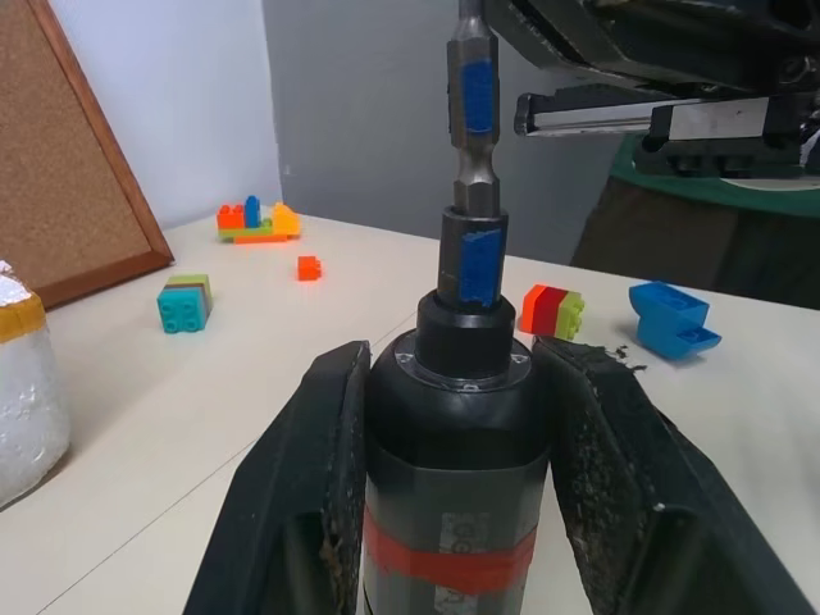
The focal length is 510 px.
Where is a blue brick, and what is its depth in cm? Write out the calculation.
Location: (183, 310)
Opposite edges: (159, 310), (206, 310)
Size in pixels = 206 − 159 = 47 px
Actual size ≈ 3.6 cm
Depth = focal length × actual size ÷ size in pixels = 510 × 3.6 ÷ 47 = 39.1 cm
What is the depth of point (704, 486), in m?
0.06
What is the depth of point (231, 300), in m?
0.47
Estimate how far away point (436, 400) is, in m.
0.08
